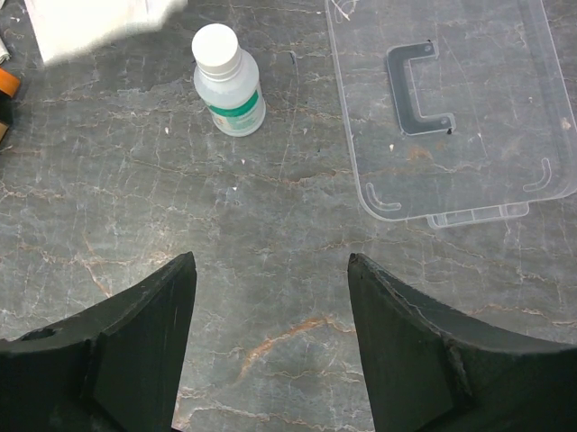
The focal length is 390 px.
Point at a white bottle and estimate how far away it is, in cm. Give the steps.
Position in the image: (227, 85)
Edge pixels: (200, 95), (256, 64)
Span in the image = √((256 - 200)² + (95 - 64)²) = 64 px
Actual span ≈ 4.4 cm
Distance = focal length · actual span / span in the image = 390 · 4.4 / 64 = 26.8 cm
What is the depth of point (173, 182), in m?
0.327
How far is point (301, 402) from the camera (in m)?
0.294
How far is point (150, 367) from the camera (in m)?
0.095
